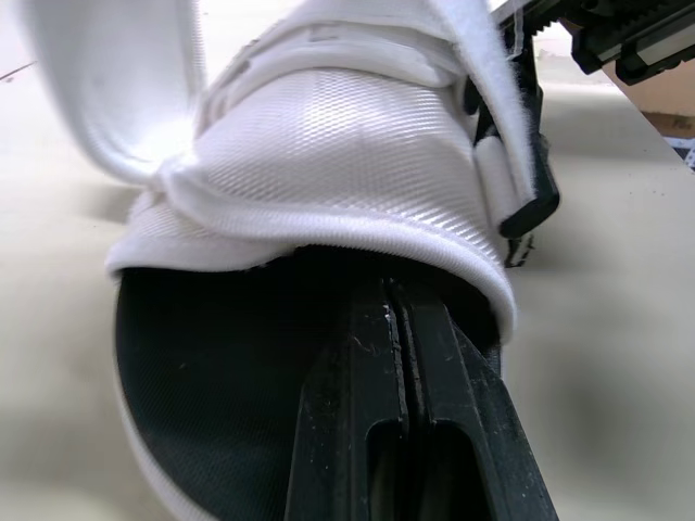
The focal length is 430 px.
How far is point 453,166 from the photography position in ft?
0.314

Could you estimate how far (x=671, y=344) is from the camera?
4.62 inches

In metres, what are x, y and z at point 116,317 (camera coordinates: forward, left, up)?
(0.107, 0.058, -0.014)

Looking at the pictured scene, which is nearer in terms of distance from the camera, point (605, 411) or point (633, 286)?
point (605, 411)

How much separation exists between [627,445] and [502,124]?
7.7 cm

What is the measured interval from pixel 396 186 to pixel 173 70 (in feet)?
0.306

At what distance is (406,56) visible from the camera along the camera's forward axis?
0.102 meters

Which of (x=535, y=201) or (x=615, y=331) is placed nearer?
(x=535, y=201)

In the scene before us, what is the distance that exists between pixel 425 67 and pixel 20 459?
0.410 ft

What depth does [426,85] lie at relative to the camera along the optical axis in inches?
4.09

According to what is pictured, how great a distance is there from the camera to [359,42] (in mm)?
103

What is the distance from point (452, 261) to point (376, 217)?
17 millimetres

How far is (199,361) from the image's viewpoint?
0.095m

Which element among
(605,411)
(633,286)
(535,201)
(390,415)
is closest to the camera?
(390,415)

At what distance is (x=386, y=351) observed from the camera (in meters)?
0.064

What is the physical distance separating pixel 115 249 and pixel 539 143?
0.099 metres

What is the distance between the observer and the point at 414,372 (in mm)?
61

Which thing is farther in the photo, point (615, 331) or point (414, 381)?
point (615, 331)

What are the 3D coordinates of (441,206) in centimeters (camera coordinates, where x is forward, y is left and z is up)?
(8.7, -1.9, 1.1)

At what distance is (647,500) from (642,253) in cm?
8.8

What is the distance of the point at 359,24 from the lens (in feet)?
0.351

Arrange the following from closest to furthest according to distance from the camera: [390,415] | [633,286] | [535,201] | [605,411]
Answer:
[390,415] → [535,201] → [605,411] → [633,286]

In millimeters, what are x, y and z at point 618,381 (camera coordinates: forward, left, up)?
(108, -69, -31)
